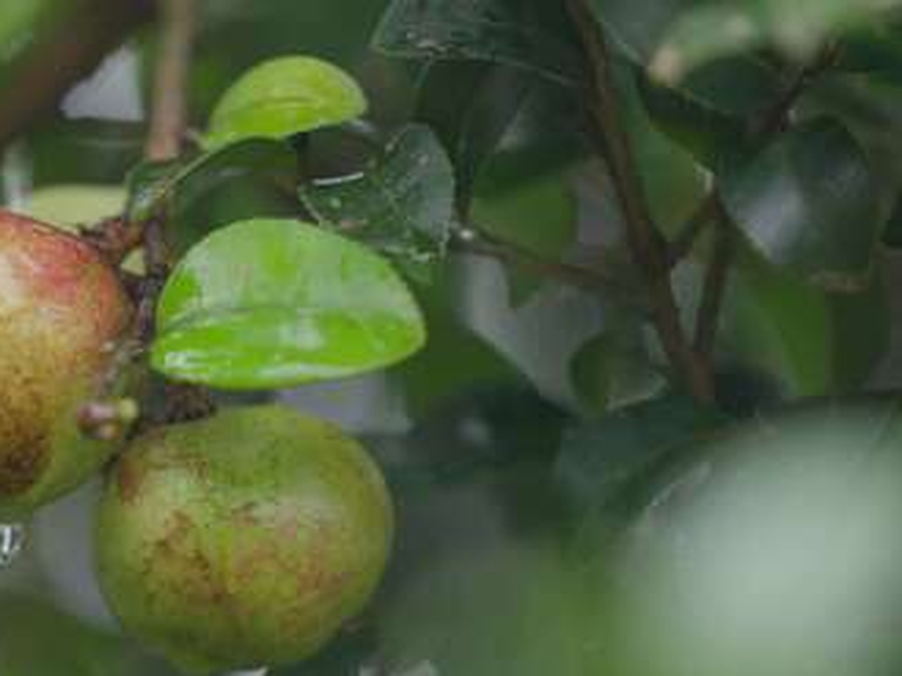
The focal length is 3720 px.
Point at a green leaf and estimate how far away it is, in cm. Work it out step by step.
Position in the image: (281, 309)
Edge pixels: (160, 314), (416, 303)
Apparent span = √((416 - 160)² + (314 - 303)²) = 256 px
Physical span ≈ 3.0 cm
Distance = focal length × physical span / apparent span = 3720 × 3.0 / 256 = 43.6 cm
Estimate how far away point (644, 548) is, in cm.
46.7
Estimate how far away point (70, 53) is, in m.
0.70
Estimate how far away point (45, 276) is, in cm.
46.5
